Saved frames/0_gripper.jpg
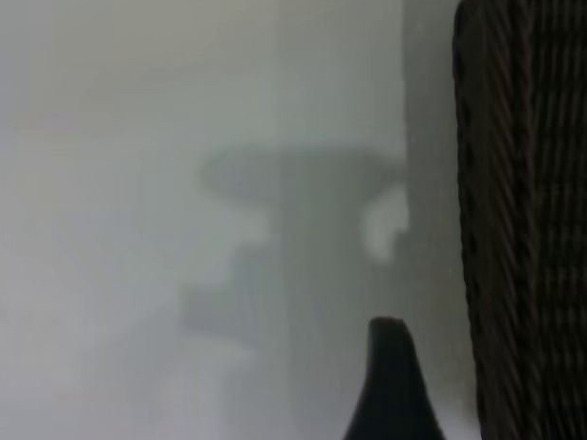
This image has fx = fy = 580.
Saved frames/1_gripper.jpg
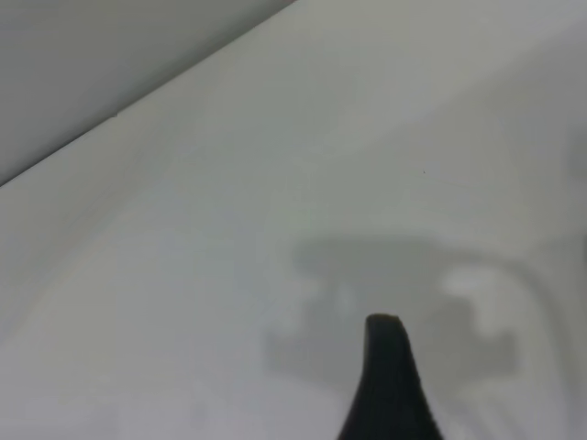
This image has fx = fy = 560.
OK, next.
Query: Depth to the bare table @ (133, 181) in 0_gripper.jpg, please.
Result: 28.8 centimeters
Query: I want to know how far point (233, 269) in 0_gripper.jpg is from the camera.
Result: 28.6 centimeters
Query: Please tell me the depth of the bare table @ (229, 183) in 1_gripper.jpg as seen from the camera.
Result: 38.6 centimeters
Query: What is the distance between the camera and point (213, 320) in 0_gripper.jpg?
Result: 28.6 centimeters
